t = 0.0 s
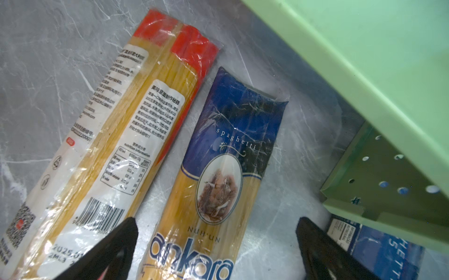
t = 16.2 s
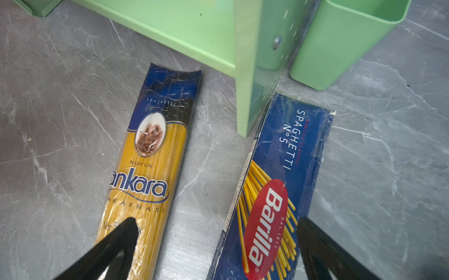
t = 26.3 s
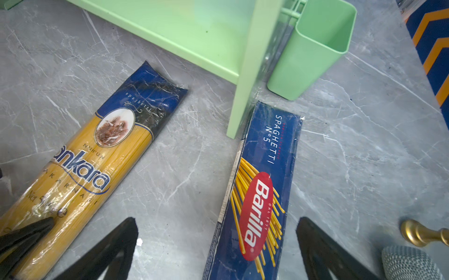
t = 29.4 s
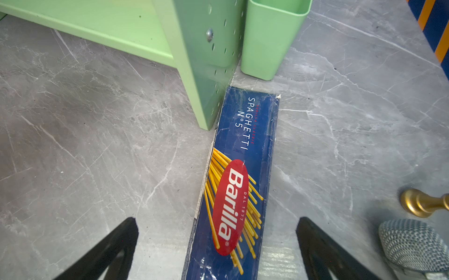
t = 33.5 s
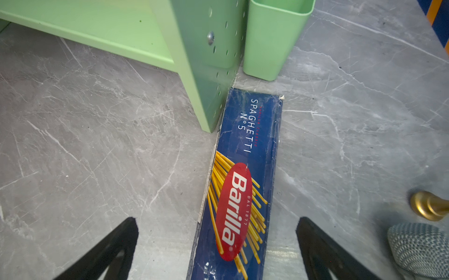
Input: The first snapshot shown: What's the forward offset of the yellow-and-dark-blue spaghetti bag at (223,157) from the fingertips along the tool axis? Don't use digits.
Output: Six centimetres
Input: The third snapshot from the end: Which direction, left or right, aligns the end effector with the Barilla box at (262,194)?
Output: Right
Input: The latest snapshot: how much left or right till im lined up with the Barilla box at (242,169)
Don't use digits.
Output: Three centimetres to the right
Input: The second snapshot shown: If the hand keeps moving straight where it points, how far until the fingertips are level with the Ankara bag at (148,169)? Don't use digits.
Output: Nine centimetres
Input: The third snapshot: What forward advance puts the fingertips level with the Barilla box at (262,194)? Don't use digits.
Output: Seven centimetres
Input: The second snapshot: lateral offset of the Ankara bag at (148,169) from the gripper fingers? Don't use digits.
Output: Eight centimetres to the left
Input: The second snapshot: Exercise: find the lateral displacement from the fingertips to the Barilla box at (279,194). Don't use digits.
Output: Six centimetres to the right
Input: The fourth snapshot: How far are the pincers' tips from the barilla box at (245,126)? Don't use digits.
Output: Twelve centimetres
